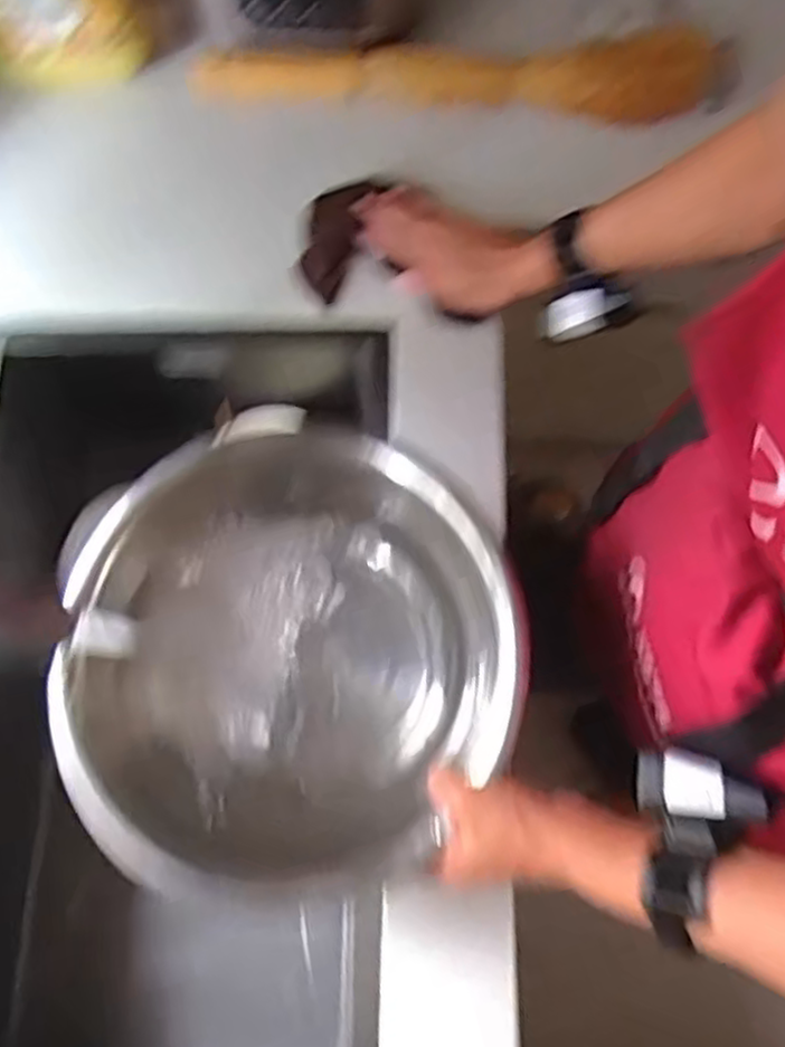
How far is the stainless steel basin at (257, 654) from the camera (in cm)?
62.1
